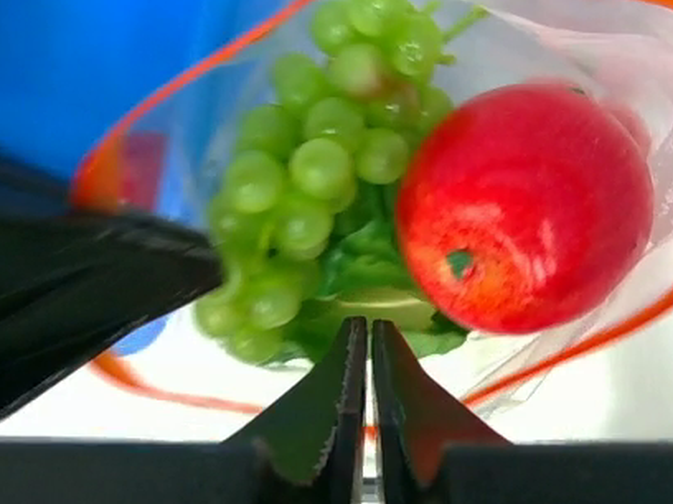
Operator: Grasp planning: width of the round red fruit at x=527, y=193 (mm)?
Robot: 78
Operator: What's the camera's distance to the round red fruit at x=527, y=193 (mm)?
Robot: 179
